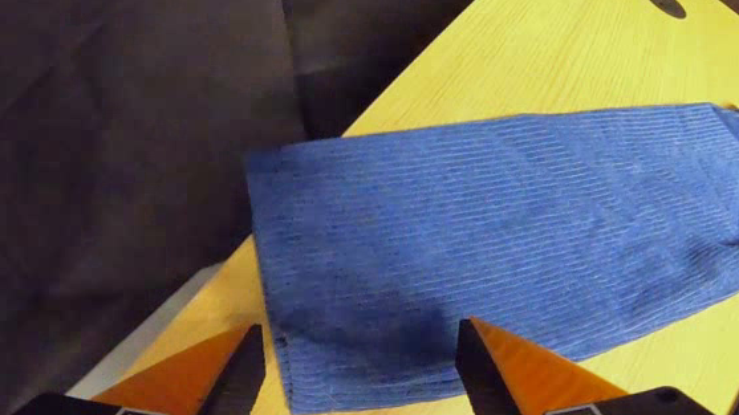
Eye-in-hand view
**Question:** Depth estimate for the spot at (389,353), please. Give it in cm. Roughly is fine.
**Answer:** 17

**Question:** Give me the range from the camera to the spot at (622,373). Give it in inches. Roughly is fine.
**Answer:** 7

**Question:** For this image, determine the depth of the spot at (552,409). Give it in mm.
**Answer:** 83

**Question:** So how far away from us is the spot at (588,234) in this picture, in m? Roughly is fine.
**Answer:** 0.20

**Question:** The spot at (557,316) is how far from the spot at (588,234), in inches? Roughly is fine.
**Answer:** 2

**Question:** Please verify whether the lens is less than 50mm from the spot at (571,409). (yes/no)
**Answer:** no

